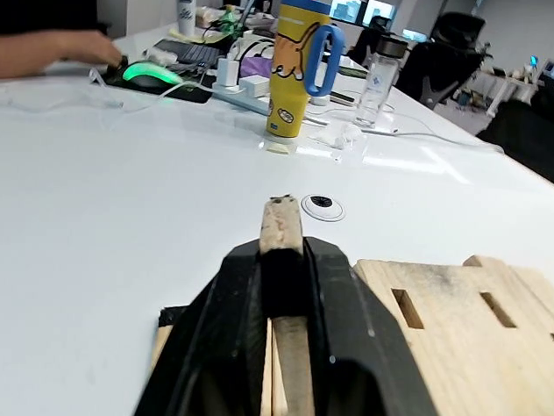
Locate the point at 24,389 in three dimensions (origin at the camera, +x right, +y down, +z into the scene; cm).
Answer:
(-13.0, 9.3, 13.0)

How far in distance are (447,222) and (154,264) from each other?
33.2cm

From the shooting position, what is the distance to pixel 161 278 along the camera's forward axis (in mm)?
198

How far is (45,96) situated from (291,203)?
1.700 feet

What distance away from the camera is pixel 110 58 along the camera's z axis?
0.555m

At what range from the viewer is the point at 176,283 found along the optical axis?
0.196 meters

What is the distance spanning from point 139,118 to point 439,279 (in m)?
0.447

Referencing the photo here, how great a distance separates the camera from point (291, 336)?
0.080 metres

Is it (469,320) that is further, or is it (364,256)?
(364,256)

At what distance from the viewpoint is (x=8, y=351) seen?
14.3 centimetres

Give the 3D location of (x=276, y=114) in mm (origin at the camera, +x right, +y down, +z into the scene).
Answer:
(0, -155, 454)

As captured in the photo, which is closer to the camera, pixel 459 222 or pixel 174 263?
pixel 174 263

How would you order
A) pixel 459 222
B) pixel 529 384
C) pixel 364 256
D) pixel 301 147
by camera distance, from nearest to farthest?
1. pixel 529 384
2. pixel 364 256
3. pixel 459 222
4. pixel 301 147

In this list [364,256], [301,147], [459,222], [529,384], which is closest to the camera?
[529,384]

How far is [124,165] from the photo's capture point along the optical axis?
0.314m

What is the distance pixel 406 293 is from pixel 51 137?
42.6 centimetres

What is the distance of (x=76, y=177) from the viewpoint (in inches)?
11.04

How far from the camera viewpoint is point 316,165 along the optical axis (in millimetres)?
401

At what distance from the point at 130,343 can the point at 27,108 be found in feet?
1.353

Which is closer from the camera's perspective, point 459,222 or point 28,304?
point 28,304

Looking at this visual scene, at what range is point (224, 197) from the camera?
295 mm

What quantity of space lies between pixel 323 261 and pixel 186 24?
1.178 meters

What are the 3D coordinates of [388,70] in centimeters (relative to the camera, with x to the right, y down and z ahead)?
(23.6, -28.8, 57.7)
